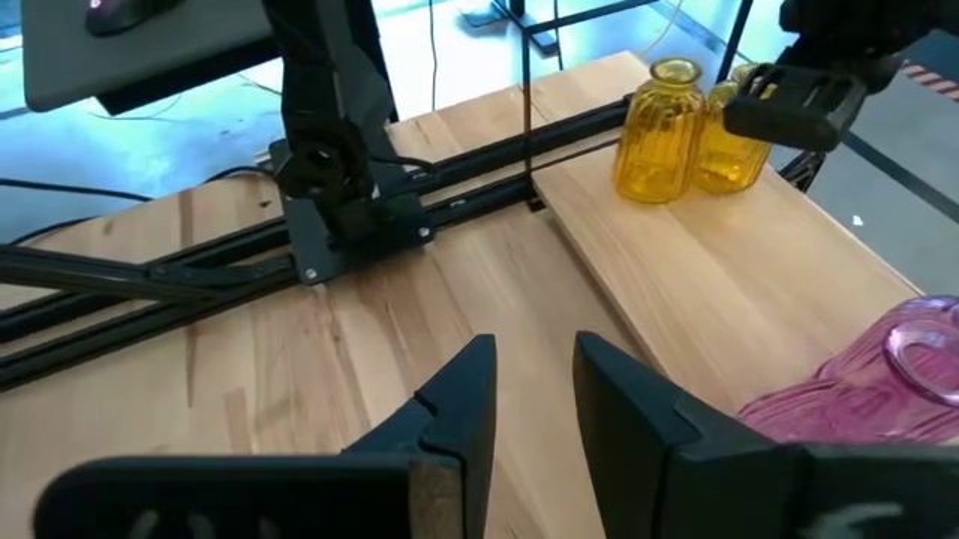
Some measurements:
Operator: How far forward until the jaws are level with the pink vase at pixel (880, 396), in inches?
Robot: About 2.6 inches along the axis.
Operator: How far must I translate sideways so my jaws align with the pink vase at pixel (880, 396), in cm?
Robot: Around 14.5 centimetres right.
